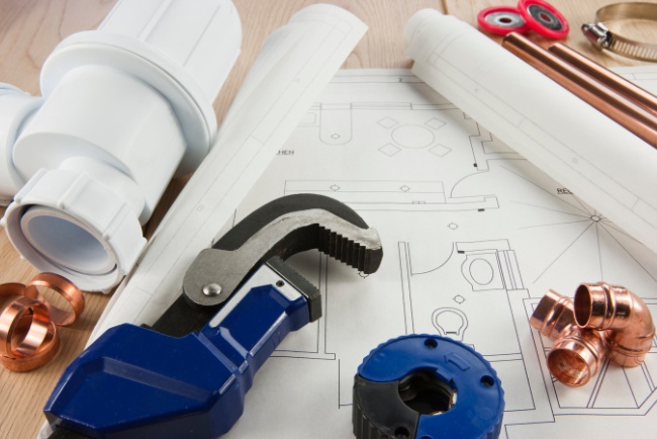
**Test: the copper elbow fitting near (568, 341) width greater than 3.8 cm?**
no

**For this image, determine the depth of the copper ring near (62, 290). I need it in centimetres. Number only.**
39.6

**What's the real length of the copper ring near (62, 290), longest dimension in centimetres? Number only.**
2.3

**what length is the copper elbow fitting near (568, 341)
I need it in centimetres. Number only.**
3.5

